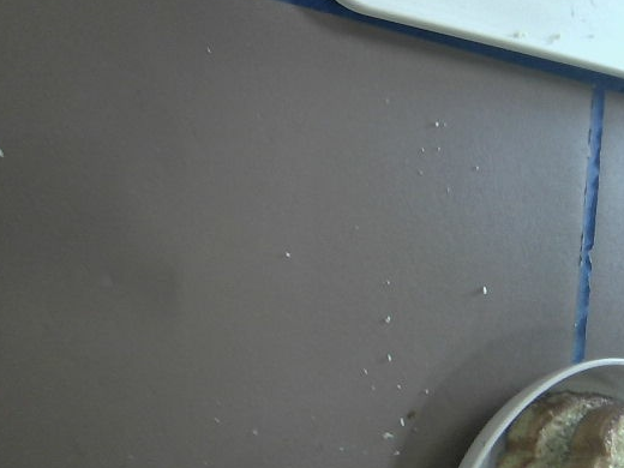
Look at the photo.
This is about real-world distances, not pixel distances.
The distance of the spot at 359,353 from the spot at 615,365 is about 5.6 inches.
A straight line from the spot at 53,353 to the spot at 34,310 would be 0.7 inches long.
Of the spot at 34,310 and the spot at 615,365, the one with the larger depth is the spot at 615,365.
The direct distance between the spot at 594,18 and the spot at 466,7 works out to 3.7 inches.
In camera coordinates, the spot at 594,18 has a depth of 12.9 inches.
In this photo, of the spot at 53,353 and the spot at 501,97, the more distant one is the spot at 501,97.
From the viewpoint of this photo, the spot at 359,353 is 10.6 inches away.
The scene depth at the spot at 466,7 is 11.4 inches.
